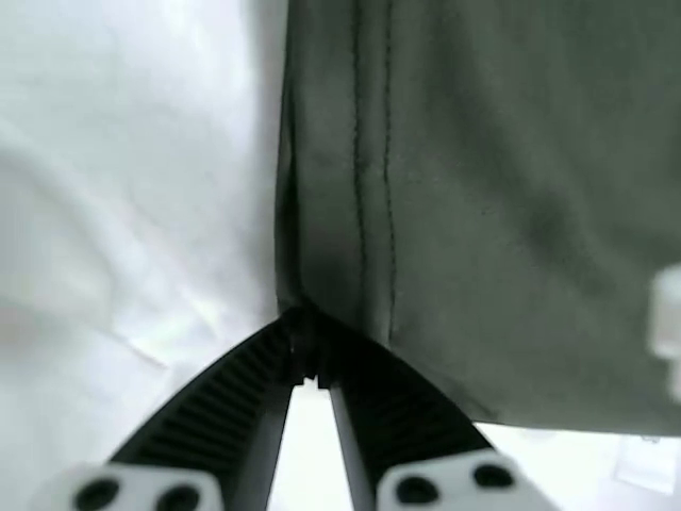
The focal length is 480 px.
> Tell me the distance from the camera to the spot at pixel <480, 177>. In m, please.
0.132 metres.
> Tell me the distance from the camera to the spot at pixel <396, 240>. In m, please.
0.138 metres.
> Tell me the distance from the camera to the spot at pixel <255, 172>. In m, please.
0.130 metres.
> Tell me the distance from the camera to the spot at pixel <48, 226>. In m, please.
0.123 metres.
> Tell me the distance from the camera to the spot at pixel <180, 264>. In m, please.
0.138 metres.
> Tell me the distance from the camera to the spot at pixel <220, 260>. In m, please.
0.141 metres.
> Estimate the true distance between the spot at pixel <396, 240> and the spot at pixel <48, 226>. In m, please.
0.091 metres.
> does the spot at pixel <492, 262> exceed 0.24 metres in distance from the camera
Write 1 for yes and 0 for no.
0
